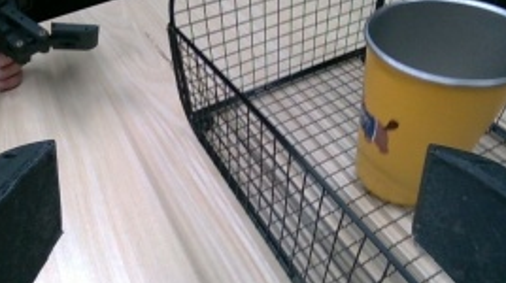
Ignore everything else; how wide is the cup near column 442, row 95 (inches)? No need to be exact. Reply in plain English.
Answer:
In reality, the cup near column 442, row 95 is 3 in wide.
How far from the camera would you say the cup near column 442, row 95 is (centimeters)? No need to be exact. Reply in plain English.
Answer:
The distance between the lens and the cup near column 442, row 95 is 20 cm.
